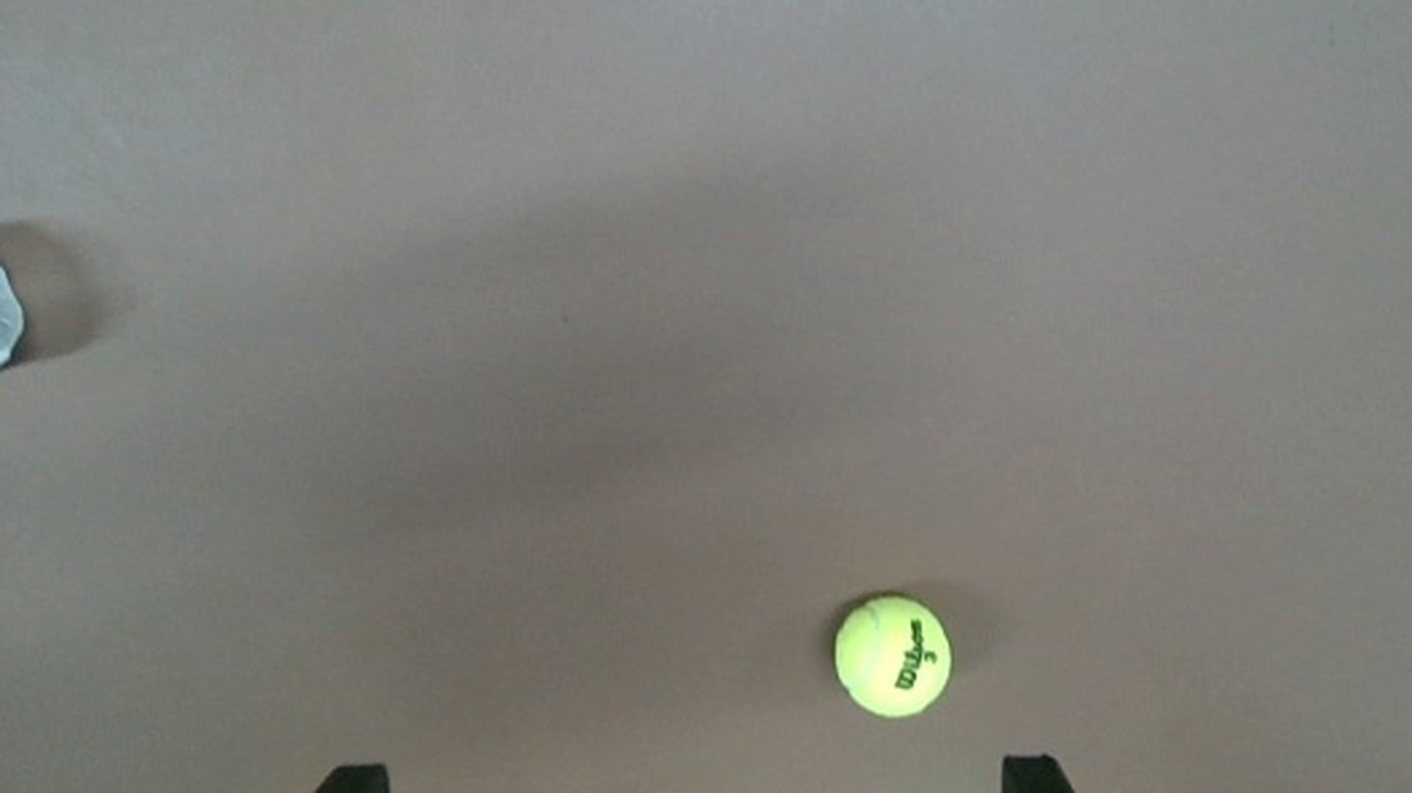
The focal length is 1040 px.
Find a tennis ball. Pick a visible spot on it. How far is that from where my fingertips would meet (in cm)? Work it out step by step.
Where the fingertips would meet: pixel (699, 775), depth ≈ 16.4 cm
Tennis ball: pixel (896, 649), depth ≈ 59.3 cm
Forward = object depth − fingertip depth = 59.3 − 16.4 = 42.9 cm
Right of the fingertips ≈ 8.4 cm
Down from the fingertips ≈ 8.4 cm
Total distance = √(forward² + right² + down²) = √(42.9² + 8.4² + 8.4²) = 44.5 cm
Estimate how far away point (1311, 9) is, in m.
0.53
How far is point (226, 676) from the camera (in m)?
0.65
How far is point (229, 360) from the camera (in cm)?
58.3
